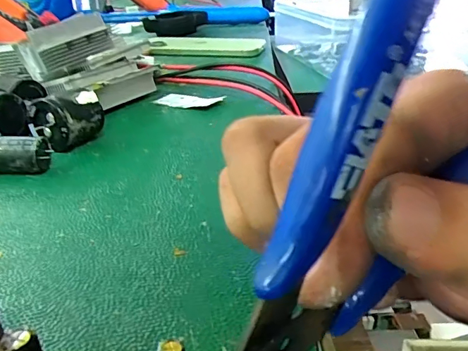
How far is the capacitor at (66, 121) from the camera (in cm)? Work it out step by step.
Edges: (37, 133), (101, 105)
Physical size: about 4.1 cm
Apparent size = sqrt((101 - 37)^2 + (133 - 105)^2) = 70 px
Focal length: about 460 px
Distance = focal length * physical size / apparent size = 460 * 4.1 / 70 = 26.9 cm
